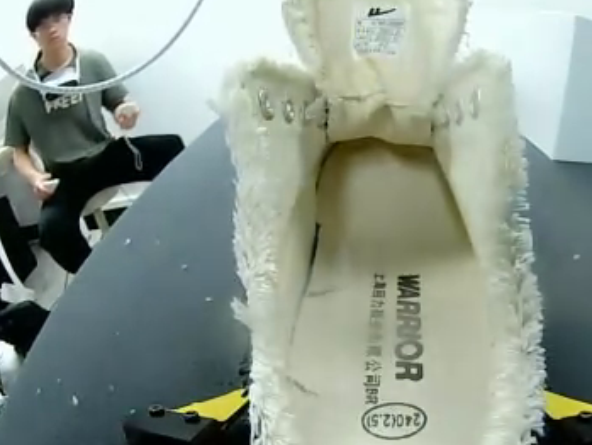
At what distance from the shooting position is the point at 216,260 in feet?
0.64

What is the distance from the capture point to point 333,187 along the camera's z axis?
166 mm

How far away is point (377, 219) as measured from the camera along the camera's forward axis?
0.487ft

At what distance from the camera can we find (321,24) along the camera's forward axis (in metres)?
0.14

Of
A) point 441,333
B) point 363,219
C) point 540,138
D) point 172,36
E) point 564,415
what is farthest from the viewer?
point 172,36

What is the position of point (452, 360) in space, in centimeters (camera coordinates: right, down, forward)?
(4.6, 4.2, 9.6)

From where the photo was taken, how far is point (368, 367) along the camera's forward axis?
10.3 centimetres

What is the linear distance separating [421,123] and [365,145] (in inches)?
1.24

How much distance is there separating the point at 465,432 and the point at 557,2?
5.074ft

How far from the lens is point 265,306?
0.09m

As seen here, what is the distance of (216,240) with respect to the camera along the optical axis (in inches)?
8.37

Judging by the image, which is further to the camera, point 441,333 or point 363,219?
point 363,219

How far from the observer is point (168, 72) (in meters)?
1.53

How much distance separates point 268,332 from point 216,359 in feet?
0.19

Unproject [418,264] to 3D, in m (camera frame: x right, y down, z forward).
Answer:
(0.046, 0.016, 0.130)

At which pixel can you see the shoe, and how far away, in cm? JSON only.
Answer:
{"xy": [385, 260], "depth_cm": 13.6}

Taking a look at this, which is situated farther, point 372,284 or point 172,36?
point 172,36

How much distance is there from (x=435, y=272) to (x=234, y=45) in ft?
5.17
